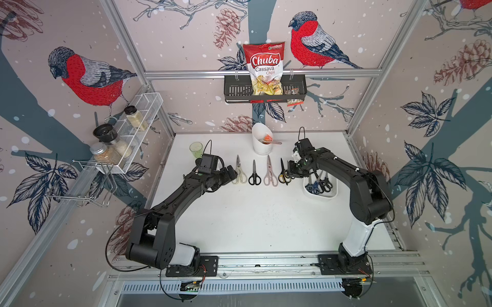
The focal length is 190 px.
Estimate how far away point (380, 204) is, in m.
0.51
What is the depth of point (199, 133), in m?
1.26
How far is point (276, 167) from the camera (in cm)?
105.6
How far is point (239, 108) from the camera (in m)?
1.16
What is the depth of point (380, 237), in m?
0.82
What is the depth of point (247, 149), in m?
1.14
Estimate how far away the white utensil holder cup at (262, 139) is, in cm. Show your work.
Endpoints: (262, 123), (262, 155)
True size: about 19.2 cm
Apparent size = 155 - 123 = 32 px
Distance = focal length * true size / apparent size = 190 * 19.2 / 32 = 114.0 cm
